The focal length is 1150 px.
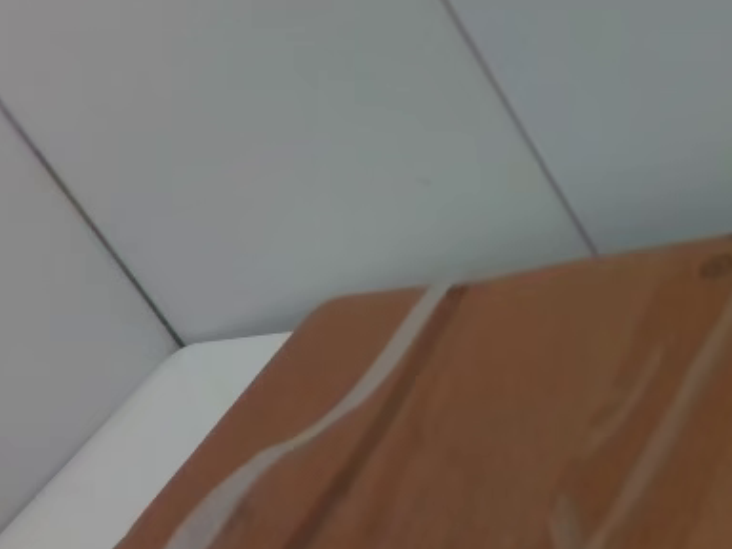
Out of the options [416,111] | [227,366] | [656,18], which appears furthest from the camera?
[227,366]

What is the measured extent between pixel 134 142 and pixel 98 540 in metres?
0.298

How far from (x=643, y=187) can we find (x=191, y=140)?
338 millimetres

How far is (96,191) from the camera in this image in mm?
925

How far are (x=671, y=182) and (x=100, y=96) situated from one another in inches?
16.83

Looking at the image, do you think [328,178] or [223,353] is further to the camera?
[223,353]

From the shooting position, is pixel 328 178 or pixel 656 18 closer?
pixel 656 18

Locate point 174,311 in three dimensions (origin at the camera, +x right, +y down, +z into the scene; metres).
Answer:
(-0.163, 0.032, 0.976)

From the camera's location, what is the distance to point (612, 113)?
694mm

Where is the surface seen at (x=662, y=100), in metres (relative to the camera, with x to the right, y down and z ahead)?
(0.170, -0.100, 0.671)

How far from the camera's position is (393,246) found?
840 mm

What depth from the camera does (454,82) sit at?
735 mm

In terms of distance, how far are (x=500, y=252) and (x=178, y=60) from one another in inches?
10.55

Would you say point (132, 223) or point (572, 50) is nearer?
point (572, 50)

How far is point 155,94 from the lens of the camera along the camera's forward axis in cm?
84.8

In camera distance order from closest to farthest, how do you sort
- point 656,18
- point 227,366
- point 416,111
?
1. point 656,18
2. point 416,111
3. point 227,366

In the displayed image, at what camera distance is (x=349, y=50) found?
75.6 centimetres

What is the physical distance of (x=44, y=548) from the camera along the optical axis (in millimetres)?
841

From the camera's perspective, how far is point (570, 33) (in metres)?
0.674

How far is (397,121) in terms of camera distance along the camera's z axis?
773mm

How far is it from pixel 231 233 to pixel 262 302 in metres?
0.066

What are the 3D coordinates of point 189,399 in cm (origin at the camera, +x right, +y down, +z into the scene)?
(-14.0, 9.9, 91.7)

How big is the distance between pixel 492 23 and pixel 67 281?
42.9cm
